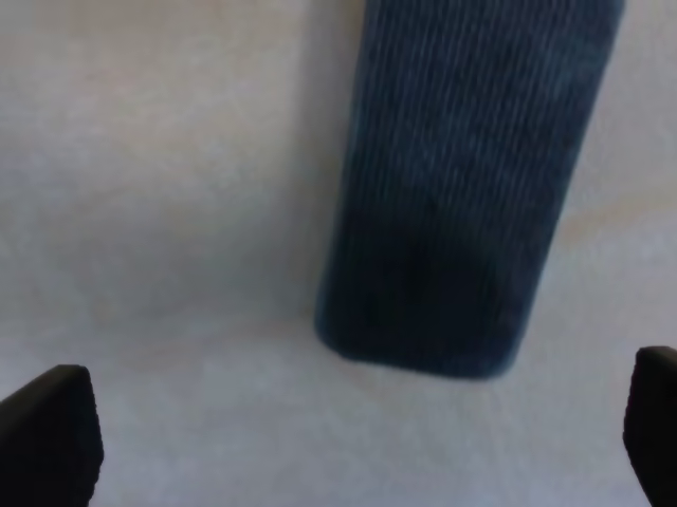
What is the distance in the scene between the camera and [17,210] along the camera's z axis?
0.654 ft

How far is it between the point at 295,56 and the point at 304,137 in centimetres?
2.2

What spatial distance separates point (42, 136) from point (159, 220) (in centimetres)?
4.1

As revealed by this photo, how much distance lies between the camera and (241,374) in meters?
0.21

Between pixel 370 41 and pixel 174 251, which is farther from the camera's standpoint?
pixel 174 251

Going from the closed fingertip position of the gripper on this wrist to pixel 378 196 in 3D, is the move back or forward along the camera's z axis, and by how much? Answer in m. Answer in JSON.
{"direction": "forward", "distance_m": 0.045}

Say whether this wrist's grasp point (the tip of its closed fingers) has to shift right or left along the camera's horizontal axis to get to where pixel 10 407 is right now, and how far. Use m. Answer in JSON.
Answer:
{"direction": "left", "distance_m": 0.054}

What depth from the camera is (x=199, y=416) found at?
0.709 ft

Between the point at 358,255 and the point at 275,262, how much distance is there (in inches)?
1.39

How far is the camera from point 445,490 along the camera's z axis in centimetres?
21.6

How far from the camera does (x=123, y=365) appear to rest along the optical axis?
0.698ft

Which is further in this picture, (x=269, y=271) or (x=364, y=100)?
(x=269, y=271)

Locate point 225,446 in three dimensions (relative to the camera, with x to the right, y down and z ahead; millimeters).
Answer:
(-39, 65, 219)

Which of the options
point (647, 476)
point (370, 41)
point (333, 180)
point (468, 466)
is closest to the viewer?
point (647, 476)

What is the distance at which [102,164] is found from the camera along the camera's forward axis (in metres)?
0.19

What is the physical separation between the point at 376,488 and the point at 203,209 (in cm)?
10.9

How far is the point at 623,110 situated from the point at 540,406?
9.2cm

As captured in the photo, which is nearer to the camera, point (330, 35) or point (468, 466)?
point (330, 35)

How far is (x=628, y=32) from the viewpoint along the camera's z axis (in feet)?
0.55

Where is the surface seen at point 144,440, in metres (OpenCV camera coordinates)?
(-0.067, 0.063, 0.221)

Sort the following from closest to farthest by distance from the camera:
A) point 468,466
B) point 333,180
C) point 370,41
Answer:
point 370,41 → point 333,180 → point 468,466

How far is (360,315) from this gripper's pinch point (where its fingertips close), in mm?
57

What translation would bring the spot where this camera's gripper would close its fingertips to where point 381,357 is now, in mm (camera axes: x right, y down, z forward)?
(7, 1, 60)

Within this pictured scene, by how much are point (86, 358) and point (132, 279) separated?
0.03 m

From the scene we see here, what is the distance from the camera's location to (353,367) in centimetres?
20.5

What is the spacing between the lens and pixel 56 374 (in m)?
0.11

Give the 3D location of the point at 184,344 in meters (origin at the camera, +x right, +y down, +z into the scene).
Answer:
(-0.051, 0.029, 0.208)
